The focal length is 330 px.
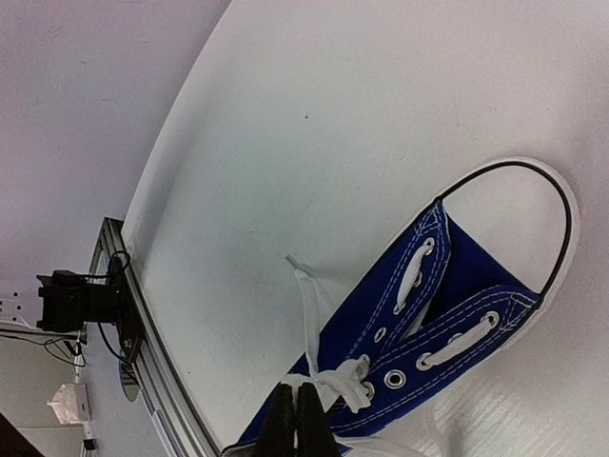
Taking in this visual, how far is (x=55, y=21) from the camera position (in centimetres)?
33.9

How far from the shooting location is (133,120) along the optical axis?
50.7 cm

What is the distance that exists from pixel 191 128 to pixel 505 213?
42.7cm

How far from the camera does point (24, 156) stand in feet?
1.372

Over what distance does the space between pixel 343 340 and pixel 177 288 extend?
10.69 inches

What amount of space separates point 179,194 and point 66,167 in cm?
25.9

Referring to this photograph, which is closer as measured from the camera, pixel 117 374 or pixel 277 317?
pixel 277 317

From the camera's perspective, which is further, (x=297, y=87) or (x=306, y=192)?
(x=297, y=87)

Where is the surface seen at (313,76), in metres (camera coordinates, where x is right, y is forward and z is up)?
(0.016, 0.293, 0.147)

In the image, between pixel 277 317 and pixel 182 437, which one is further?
pixel 182 437

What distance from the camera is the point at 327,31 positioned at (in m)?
0.291

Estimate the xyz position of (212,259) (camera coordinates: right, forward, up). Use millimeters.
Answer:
(-92, 348, -32)

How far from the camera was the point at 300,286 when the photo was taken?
258mm

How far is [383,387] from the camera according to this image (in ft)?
0.439

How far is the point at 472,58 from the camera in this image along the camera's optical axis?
0.188m

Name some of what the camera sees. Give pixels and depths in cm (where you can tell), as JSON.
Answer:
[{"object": "white lace", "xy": [333, 382]}, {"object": "royal-blue sneaker", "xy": [447, 315], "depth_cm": 12.7}]

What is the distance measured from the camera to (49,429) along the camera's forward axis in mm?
1101

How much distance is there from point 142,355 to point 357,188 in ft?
1.258
